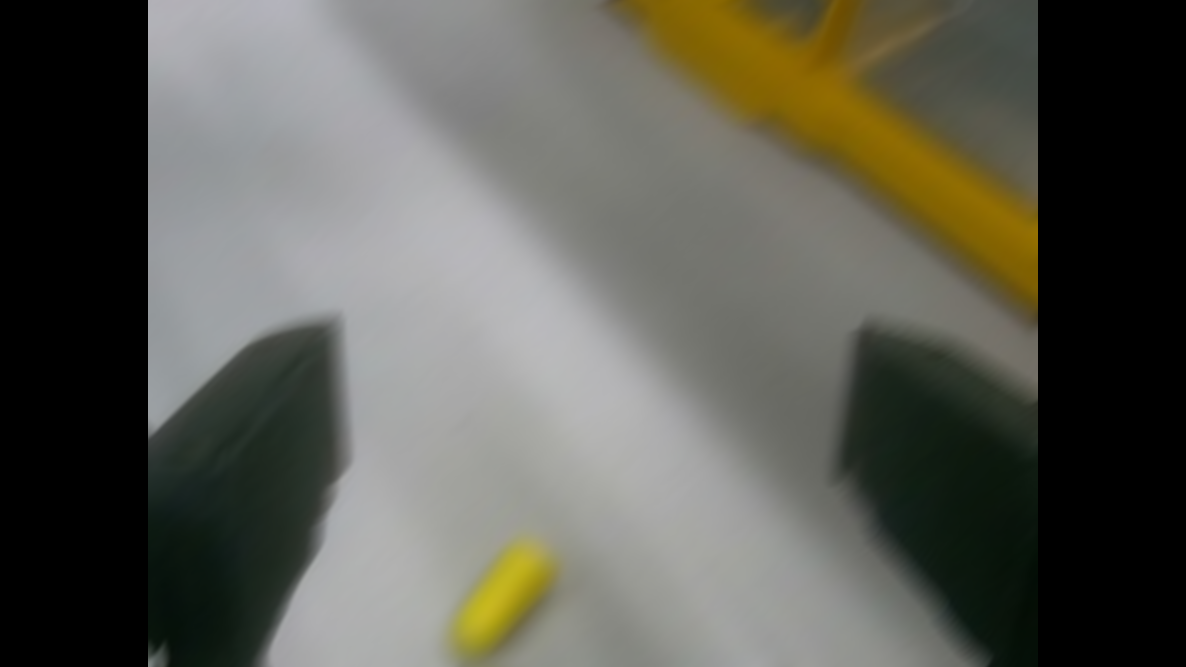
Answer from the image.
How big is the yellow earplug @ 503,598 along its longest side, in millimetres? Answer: 25 millimeters
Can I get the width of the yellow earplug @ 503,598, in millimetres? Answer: 11 millimeters
